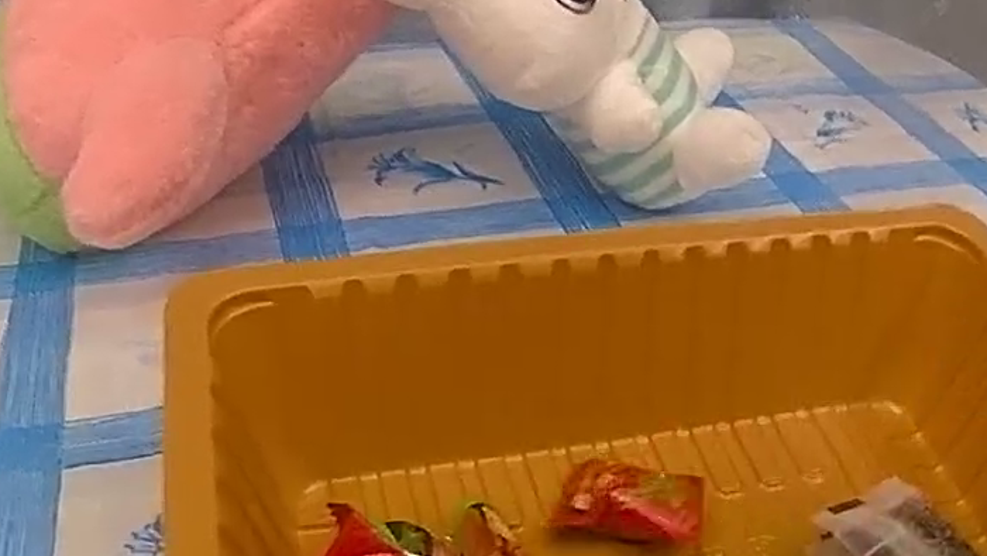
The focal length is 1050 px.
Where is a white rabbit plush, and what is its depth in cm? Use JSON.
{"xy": [575, 35], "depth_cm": 38.2}
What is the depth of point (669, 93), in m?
0.415
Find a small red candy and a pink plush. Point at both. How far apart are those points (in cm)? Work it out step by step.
Small red candy: pixel (628, 501), depth: about 29.6 cm
Pink plush: pixel (181, 50), depth: about 38.0 cm
Gap across the image: about 21.6 cm
Depth gap = 38.0 - 29.6 = 8.4 cm
Distance = sqrt(gap across the image^2 + depth gap^2) = sqrt(21.6^2 + 8.4^2) = 23.2 cm
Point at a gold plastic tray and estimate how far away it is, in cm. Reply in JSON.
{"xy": [688, 304], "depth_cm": 31.5}
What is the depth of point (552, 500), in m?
0.316
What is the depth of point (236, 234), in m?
0.449
